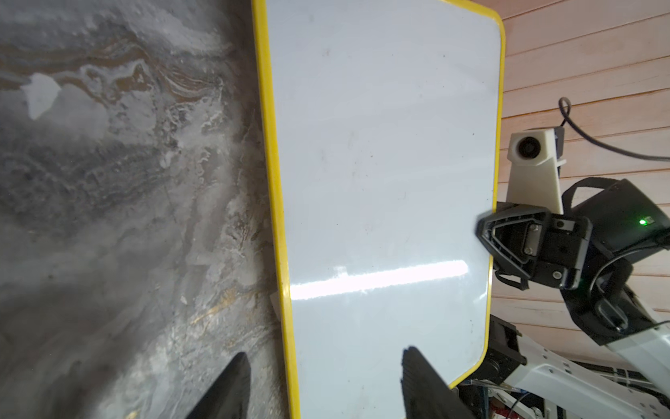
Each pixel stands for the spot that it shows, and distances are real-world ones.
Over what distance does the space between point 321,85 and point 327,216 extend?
0.189ft

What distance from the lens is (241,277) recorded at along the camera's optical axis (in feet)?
0.456

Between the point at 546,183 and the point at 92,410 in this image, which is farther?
the point at 546,183

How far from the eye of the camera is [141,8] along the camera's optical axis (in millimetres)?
100

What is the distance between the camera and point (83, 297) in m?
0.082

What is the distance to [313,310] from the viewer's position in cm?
14.9

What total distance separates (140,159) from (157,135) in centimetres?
1.2

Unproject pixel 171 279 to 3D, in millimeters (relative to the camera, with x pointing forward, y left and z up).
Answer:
(107, 66, -27)

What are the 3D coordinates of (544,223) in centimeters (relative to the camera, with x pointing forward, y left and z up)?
(25.6, -19.5, -1.2)

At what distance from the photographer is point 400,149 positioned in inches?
6.44

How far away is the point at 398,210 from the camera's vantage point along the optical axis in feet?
0.552

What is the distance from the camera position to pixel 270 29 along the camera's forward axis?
0.349 ft

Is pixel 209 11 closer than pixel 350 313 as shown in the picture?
Yes

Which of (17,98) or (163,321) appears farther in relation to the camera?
(163,321)

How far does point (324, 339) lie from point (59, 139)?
0.463ft

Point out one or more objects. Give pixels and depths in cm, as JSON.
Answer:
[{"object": "whiteboard", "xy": [378, 169], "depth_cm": 15.4}]

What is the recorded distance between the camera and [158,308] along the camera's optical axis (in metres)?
0.102

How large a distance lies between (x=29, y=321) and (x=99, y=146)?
0.168ft
